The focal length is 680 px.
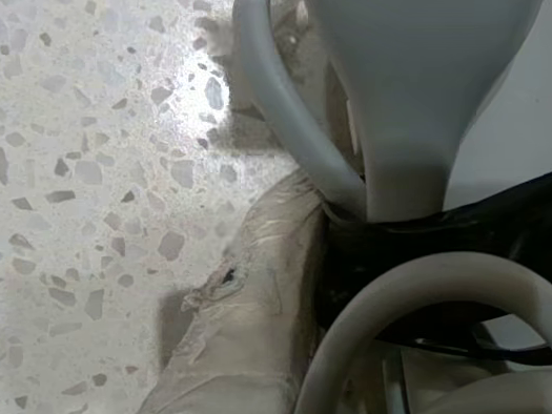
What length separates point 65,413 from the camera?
144mm

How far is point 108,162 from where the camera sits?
0.445ft

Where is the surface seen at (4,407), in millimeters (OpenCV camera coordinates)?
(-52, 39, 144)

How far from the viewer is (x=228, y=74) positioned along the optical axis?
13.2 cm

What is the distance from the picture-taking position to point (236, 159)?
0.440 ft

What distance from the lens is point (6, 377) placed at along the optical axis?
0.470 feet

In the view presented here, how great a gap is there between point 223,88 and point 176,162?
0.017m

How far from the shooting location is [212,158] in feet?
0.441

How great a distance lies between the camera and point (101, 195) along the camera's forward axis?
137 mm

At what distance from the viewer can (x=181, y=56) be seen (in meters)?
0.132

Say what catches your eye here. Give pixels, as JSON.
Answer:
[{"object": "hair dryer", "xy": [431, 43]}]

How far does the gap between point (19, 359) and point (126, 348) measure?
20 millimetres

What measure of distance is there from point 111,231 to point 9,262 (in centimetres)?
2.0

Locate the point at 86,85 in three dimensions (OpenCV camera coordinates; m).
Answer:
(-0.033, -0.022, 0.134)
